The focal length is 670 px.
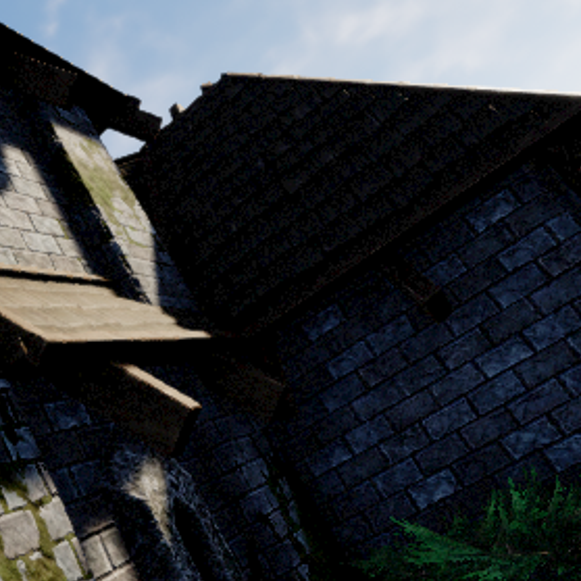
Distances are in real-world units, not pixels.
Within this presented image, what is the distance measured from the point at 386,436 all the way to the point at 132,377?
8.90 feet

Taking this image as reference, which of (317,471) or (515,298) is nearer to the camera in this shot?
(515,298)

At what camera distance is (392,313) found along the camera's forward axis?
574 centimetres

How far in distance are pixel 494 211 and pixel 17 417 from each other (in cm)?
395

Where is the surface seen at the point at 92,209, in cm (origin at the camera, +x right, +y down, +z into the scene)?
(-167, -68, 536)

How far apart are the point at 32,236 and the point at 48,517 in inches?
92.0

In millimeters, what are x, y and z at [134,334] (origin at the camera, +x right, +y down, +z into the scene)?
(-930, 255, 3855)

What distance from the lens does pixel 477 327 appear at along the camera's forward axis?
219 inches

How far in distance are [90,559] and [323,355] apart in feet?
9.72

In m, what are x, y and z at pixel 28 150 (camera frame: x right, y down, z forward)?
(-2.26, -1.21, 5.36)

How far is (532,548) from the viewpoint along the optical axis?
4.18 metres

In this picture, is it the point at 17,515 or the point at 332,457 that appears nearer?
the point at 17,515

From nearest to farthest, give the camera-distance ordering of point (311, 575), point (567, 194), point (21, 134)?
1. point (311, 575)
2. point (21, 134)
3. point (567, 194)

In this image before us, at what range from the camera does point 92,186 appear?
5.56m

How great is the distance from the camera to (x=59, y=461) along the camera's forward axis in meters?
3.52

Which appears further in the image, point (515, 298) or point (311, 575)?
point (515, 298)

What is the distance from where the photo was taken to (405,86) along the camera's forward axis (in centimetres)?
593

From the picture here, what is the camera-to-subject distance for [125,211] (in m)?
5.88

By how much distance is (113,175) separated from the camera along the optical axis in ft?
20.2

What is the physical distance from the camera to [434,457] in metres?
5.61

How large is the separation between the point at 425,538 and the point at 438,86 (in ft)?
11.5

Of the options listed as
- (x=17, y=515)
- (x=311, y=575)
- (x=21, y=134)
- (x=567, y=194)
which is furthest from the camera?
(x=567, y=194)

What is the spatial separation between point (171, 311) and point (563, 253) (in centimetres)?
293
